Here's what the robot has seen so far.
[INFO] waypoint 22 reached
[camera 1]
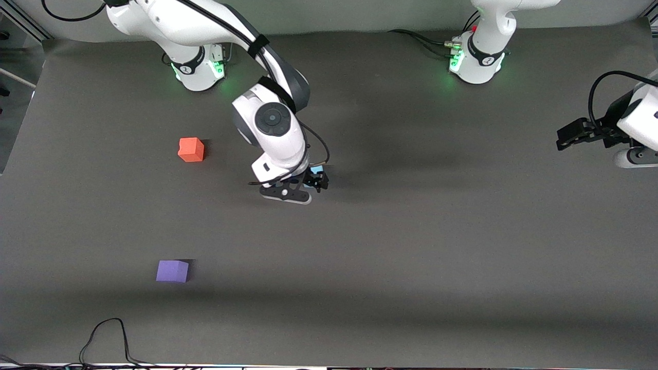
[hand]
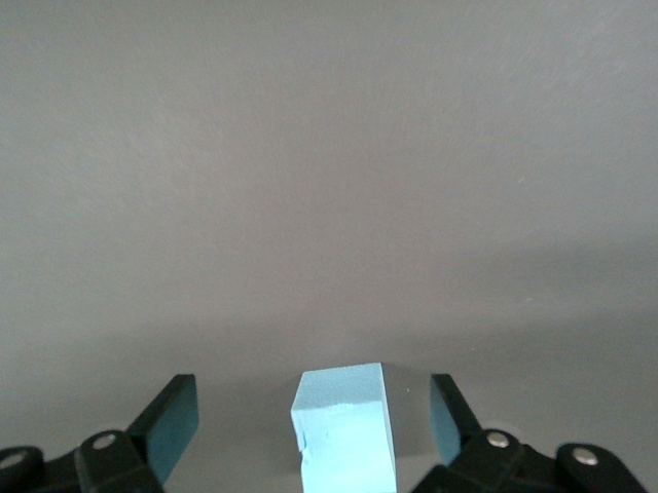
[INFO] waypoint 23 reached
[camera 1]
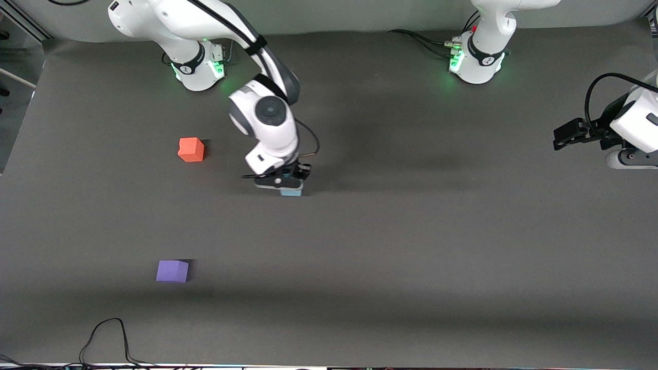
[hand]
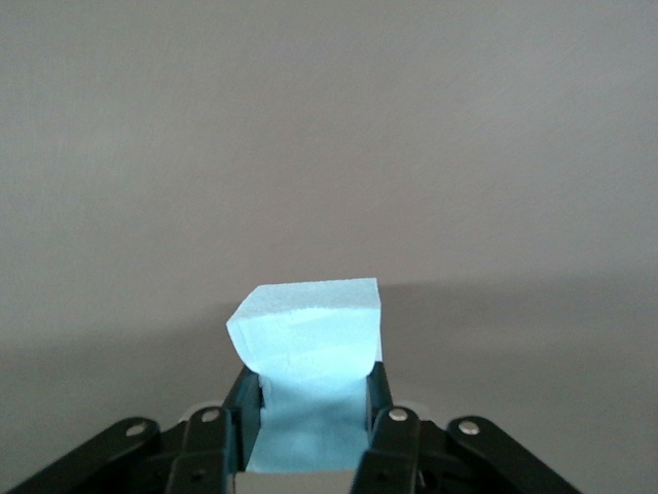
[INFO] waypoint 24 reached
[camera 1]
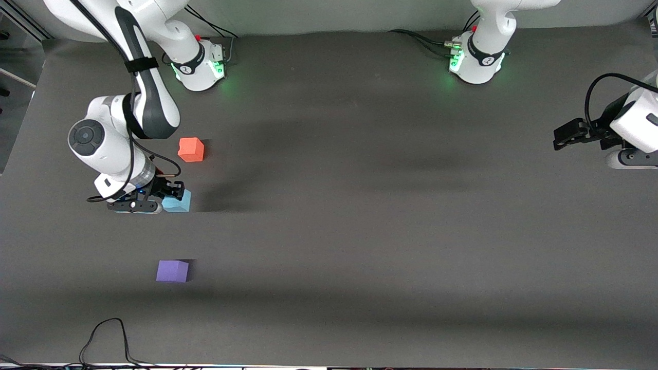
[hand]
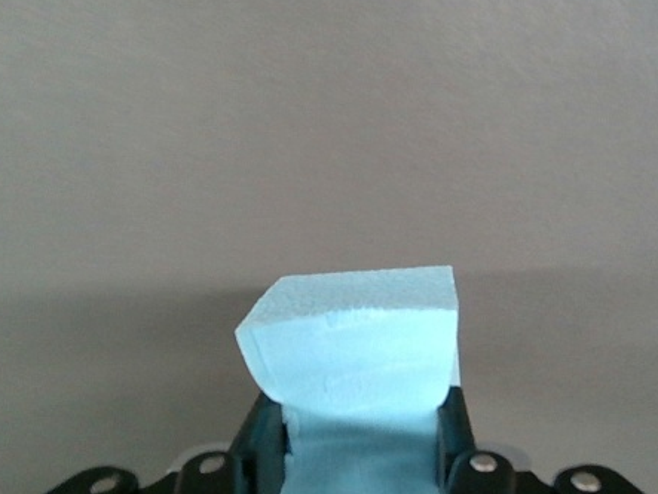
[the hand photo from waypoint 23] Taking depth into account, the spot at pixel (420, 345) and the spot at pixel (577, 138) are 18 cm apart.
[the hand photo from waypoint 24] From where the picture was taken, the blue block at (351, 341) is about 14 cm away.
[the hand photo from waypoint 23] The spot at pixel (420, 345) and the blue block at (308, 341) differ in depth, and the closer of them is the blue block at (308, 341).
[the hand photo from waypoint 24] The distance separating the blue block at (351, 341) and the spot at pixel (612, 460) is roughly 24 cm.
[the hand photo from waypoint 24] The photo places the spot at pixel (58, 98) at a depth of 29 cm.
